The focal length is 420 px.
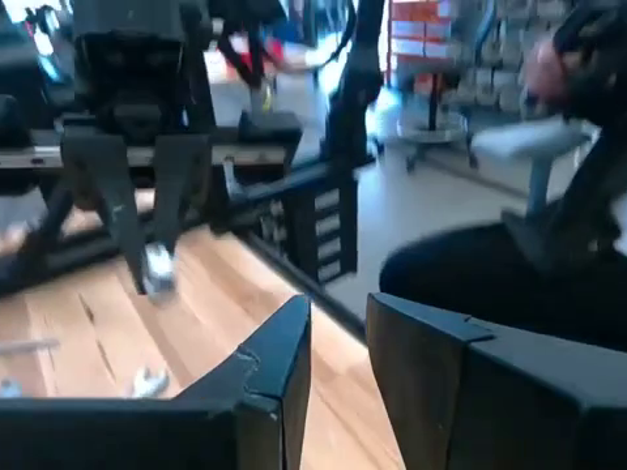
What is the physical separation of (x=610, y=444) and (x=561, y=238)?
0.718m

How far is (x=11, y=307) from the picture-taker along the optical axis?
42.4cm

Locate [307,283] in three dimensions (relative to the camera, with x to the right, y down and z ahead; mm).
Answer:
(-6, 50, 432)

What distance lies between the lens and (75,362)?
35.7cm

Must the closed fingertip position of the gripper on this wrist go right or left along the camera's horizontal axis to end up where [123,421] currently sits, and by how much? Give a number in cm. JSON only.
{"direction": "left", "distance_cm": 2.4}

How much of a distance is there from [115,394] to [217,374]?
12.40 inches

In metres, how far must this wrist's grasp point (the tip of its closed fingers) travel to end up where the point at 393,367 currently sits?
0.023

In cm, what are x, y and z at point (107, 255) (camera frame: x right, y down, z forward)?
(-23.8, 2.4, 48.5)

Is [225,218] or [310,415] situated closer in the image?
[310,415]

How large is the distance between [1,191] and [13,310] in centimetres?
25.2

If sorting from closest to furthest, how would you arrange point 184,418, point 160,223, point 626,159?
point 184,418
point 160,223
point 626,159

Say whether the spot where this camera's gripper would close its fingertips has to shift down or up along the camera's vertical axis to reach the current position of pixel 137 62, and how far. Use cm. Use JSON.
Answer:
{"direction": "up", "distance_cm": 10.6}

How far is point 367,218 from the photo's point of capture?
84.04 inches

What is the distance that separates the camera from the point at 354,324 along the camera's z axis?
1.248ft

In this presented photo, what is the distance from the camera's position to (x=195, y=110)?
48.0cm

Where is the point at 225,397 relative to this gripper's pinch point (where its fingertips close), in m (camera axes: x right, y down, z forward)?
(-0.020, 0.002, -0.054)

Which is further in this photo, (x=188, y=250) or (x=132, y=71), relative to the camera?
(x=188, y=250)

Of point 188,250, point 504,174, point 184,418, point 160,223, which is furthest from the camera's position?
point 504,174

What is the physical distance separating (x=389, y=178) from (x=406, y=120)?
883mm

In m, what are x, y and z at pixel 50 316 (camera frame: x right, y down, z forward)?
(-0.259, 0.080, 0.409)

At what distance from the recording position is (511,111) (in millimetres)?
3166

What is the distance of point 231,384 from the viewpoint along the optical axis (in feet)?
0.198

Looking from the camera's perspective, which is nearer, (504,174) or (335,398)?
(335,398)

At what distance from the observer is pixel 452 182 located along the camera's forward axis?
2448 mm

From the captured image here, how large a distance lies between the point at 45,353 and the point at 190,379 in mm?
143

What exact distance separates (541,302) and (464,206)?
5.221 feet

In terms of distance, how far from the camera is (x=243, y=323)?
0.390m
